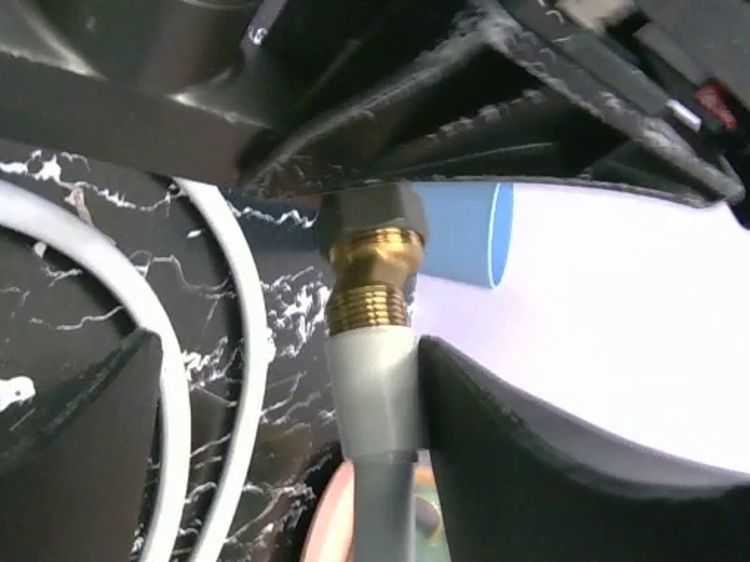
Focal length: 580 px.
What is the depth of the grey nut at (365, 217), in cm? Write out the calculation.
True span: about 3.0 cm
Opposite edges: (315, 225), (423, 209)
Apparent span = sqrt((423 - 315)^2 + (225 - 209)^2) = 109 px
Distance from the camera = focal length * true span / apparent span = 580 * 3.0 / 109 = 16.0 cm
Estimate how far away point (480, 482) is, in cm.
9.8
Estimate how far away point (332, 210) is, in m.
0.16
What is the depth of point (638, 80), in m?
0.10
